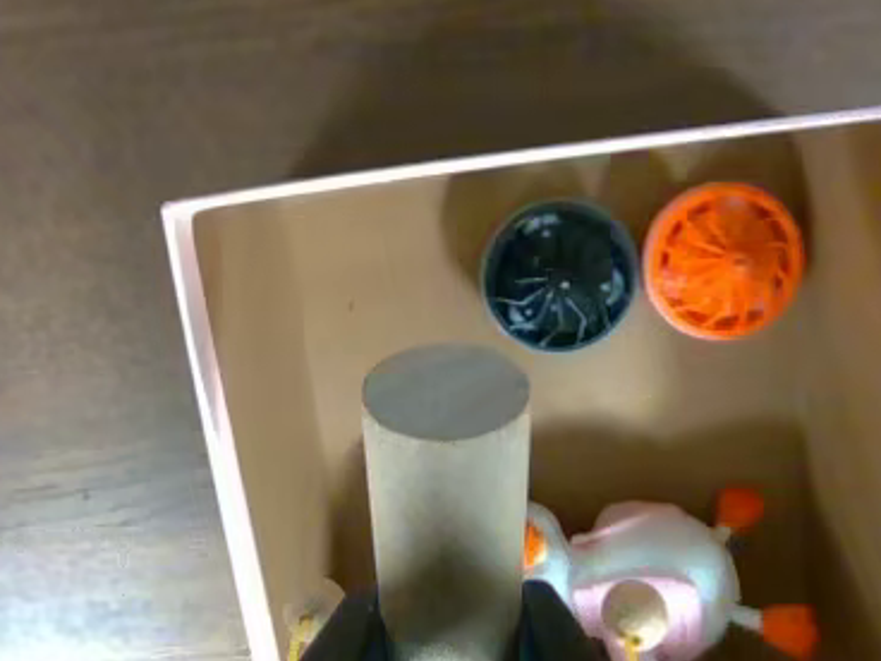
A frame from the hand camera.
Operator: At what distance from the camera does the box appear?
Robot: 28.6 centimeters.
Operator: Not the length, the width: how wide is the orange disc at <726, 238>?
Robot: 5.2 centimeters.
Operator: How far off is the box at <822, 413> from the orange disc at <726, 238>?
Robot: 8.2 centimeters.
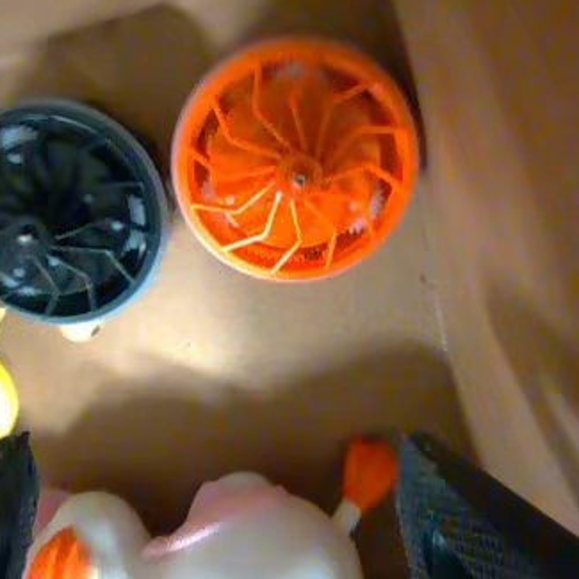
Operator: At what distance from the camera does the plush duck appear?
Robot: 15.3 centimeters.
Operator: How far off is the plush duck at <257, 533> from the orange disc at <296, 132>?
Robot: 10.4 centimeters.
